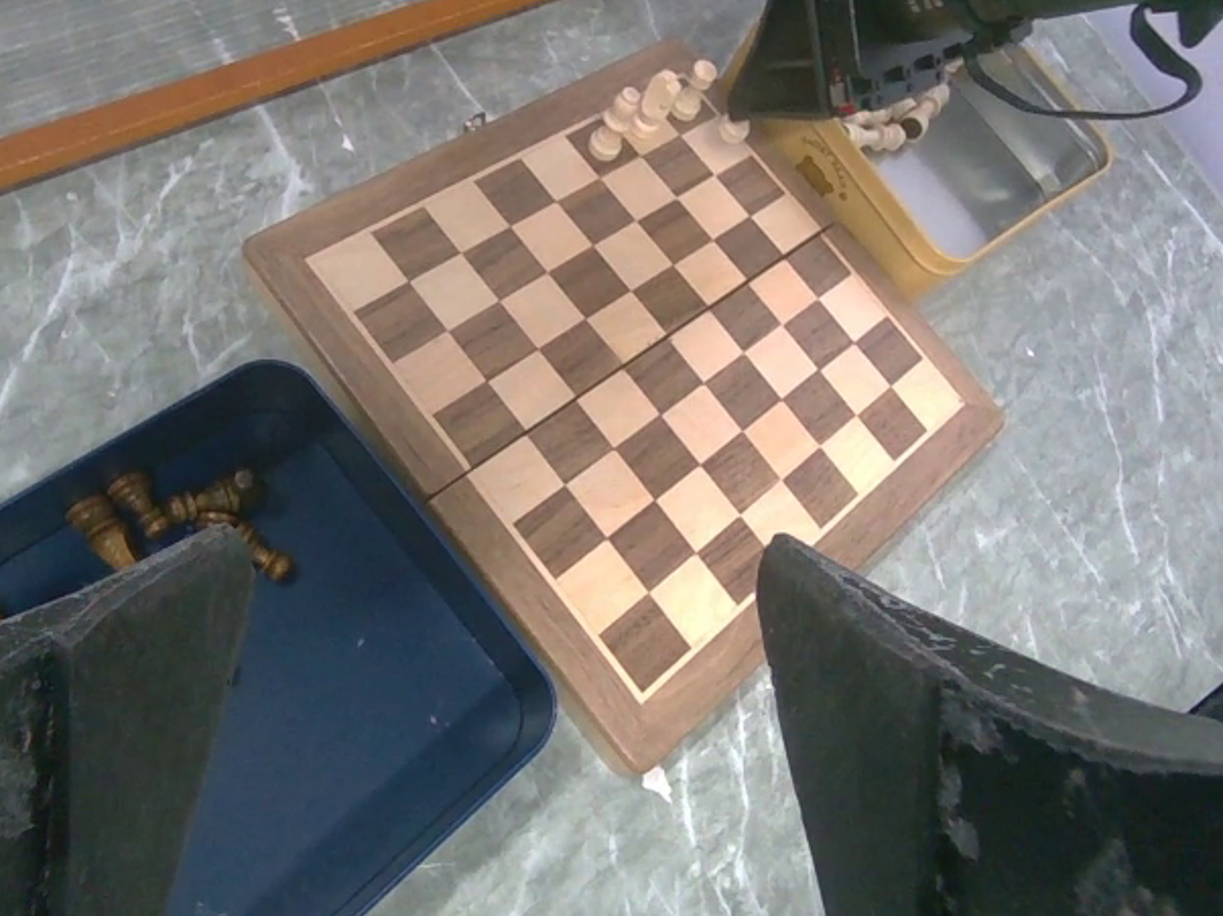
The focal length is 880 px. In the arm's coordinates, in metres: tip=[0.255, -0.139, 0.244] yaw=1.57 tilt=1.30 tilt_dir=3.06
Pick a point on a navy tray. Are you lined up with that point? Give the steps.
Navy tray: at (391, 699)
Where the gripper would land if lowered vertically: (364, 700)
Error right in the image ~ 0.011 m
Error up in the image ~ 0.001 m
Image right, in the arm's axes = (cos(yaw), sin(yaw)) = (cos(1.57), sin(1.57)) = (0.001, 1.000)
Image up, in the arm's axes = (-sin(yaw), cos(yaw)) = (-1.000, 0.001)
Move = error right * image right + error up * image up = 0.011 * (0.001, 1.000) + 0.001 * (-1.000, 0.001) = (-0.001, 0.011) m
New position = tip + move = (0.255, -0.139) + (-0.001, 0.011) = (0.254, -0.128) m
Distance to move = sqrt((-0.001)**2 + 0.011**2) = 0.011 m
Lined up (within 0.02 m)? 0.011 < 0.02, so yes
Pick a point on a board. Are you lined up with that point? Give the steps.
Board: at (655, 386)
Where the gripper would land if lowered vertically: (364, 700)
Error right in the image ~ 0.123 m
Error up in the image ~ 0.147 m
Image right, in the arm's axes = (cos(yaw), sin(yaw)) = (cos(1.57), sin(1.57)) = (0.001, 1.000)
Image up, in the arm's axes = (-sin(yaw), cos(yaw)) = (-1.000, 0.001)
Move = error right * image right + error up * image up = 0.123 * (0.001, 1.000) + 0.147 * (-1.000, 0.001) = (-0.147, 0.123) m
New position = tip + move = (0.255, -0.139) + (-0.147, 0.123) = (0.108, -0.016) m
Distance to move = sqrt((-0.147)**2 + 0.123**2) = 0.192 m
Lined up (within 0.02 m)? 0.192 >= 0.02, so no
